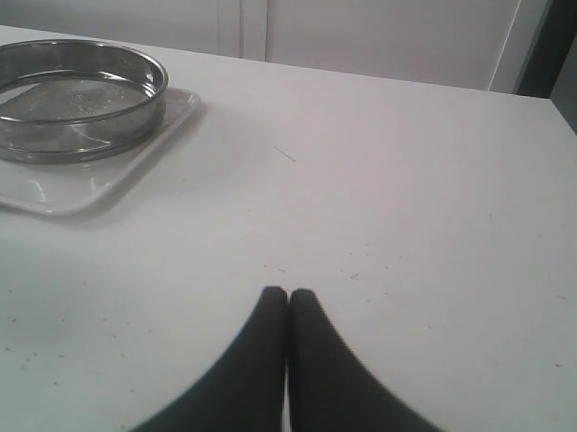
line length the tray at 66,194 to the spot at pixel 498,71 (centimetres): 99
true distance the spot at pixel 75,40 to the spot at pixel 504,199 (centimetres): 51
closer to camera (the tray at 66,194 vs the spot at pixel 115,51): tray at 66,194
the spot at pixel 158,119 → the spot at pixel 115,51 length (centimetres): 13
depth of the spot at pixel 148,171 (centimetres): 45
